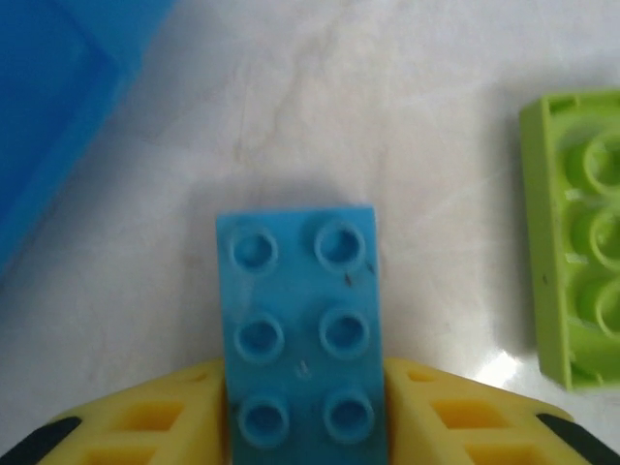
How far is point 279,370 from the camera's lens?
74mm

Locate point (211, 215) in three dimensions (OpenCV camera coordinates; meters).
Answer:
(-0.023, -0.004, 0.093)

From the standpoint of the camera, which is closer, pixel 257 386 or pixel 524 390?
pixel 257 386

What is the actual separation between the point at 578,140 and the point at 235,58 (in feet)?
0.269

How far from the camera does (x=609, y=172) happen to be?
0.084 metres

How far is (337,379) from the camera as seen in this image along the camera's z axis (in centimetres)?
7.4

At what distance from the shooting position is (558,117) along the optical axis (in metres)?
0.084

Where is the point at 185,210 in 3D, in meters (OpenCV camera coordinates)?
(-0.029, -0.006, 0.093)

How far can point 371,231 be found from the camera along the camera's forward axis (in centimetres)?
7.4

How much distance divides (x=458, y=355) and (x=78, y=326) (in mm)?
94

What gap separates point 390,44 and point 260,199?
0.163ft

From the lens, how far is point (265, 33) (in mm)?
93

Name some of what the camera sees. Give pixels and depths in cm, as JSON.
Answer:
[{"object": "blue brick", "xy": [300, 329], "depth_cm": 7.3}]

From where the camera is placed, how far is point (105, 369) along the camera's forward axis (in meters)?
0.094

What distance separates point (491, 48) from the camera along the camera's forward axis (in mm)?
93

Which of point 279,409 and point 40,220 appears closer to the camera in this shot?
point 279,409

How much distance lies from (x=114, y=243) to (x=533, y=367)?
10.8 cm
